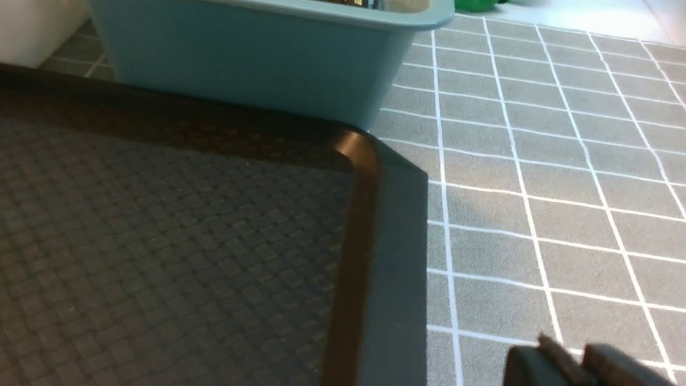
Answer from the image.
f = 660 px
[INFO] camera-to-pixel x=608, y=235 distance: 380 mm
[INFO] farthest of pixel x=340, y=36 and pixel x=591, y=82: Pixel x=591, y=82
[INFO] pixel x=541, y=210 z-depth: 391 mm
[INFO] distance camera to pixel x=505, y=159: 432 mm
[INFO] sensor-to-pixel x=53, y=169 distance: 357 mm
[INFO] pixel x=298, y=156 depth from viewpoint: 395 mm
